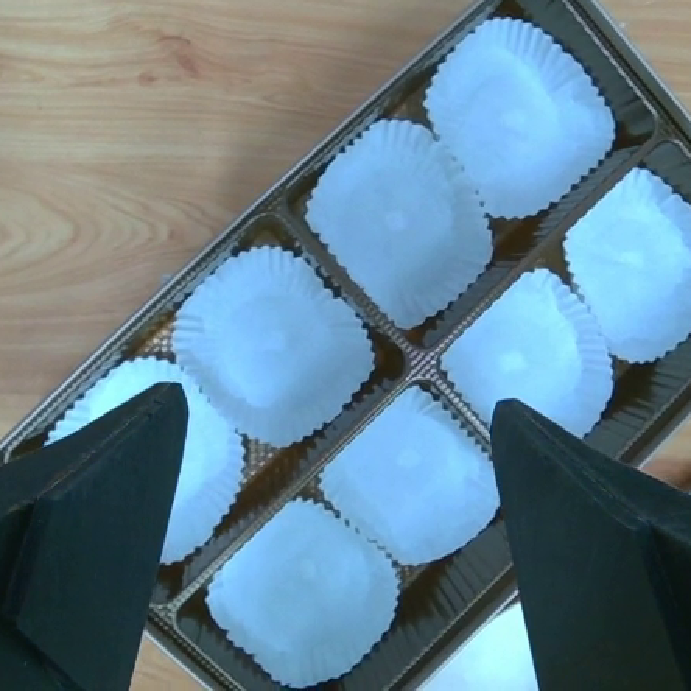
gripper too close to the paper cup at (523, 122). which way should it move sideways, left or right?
left
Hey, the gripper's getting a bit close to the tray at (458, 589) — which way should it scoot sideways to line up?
right
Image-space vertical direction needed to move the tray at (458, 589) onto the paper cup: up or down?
up
